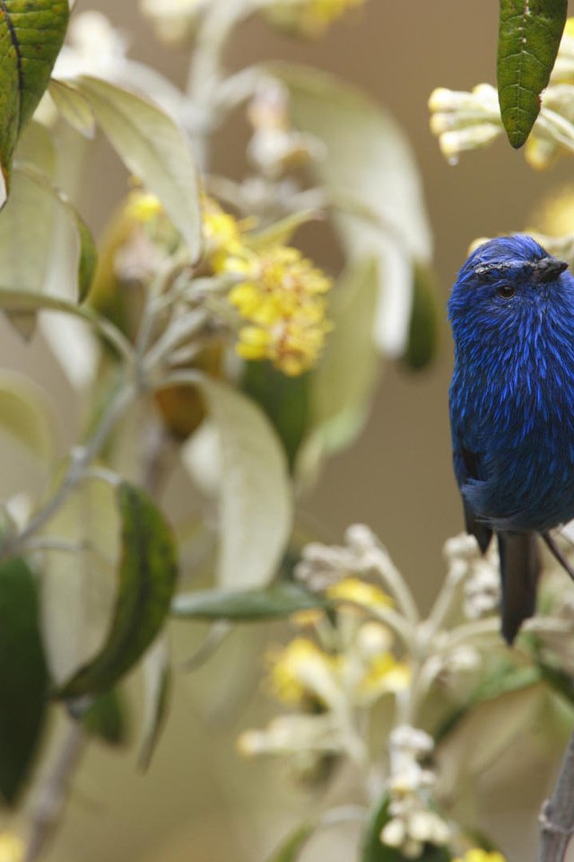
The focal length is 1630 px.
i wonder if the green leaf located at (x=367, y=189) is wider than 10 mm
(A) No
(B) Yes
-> B
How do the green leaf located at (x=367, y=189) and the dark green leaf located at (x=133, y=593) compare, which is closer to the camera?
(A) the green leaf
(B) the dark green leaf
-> B
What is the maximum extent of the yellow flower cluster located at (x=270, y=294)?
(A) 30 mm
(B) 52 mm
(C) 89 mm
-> B
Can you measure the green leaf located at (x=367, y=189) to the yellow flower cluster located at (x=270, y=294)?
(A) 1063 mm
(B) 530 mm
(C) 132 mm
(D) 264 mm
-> C
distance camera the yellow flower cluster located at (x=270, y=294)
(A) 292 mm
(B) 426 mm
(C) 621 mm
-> B
